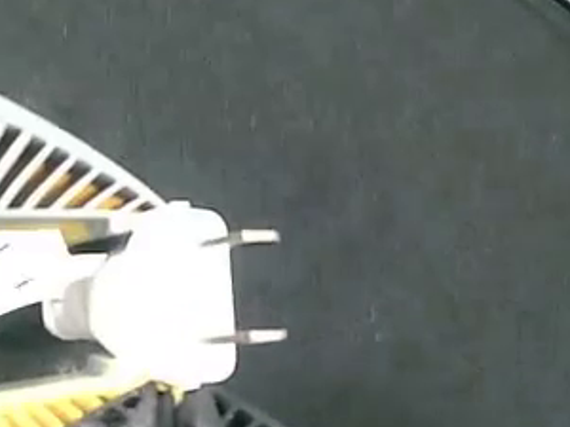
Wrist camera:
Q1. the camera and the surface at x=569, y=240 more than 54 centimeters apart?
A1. no

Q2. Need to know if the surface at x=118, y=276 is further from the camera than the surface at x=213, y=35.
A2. no

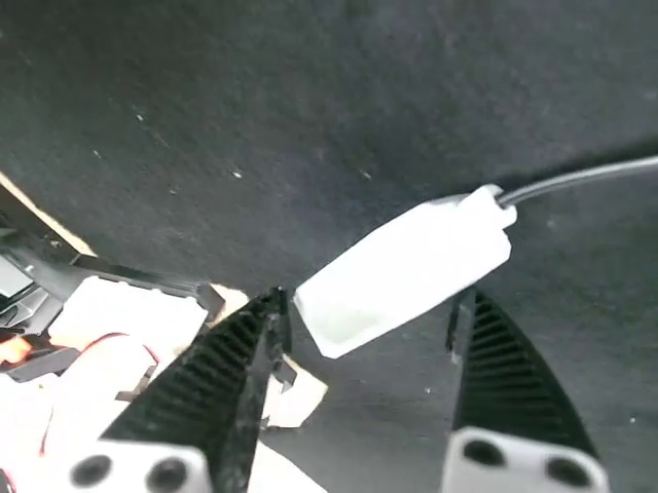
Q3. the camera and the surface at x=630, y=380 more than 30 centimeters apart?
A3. no

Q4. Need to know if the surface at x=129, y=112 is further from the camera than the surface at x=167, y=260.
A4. no

